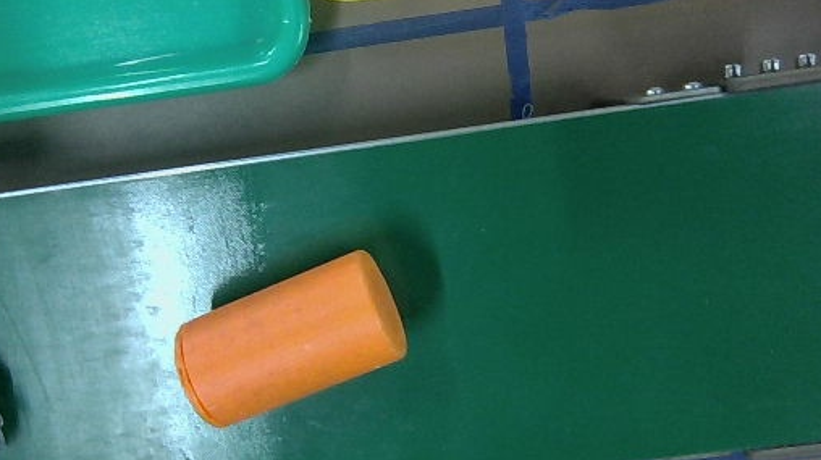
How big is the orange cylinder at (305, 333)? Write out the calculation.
Actual size: about 8.9 cm
Endpoints: (183, 382), (392, 299)
Size in the image = sqrt((392 - 183)^2 + (382 - 299)^2) = 225 px
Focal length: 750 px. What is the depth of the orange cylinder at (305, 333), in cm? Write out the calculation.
Distance from the camera = focal length * actual size / size in the image = 750 * 8.9 / 225 = 29.7 cm
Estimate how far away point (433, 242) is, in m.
0.306
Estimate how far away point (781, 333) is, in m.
0.306
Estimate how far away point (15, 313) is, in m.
0.321
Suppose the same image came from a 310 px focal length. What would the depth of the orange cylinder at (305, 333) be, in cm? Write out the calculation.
Distance from the camera = focal length * actual size / size in the image = 310 * 8.9 / 225 = 12.3 cm
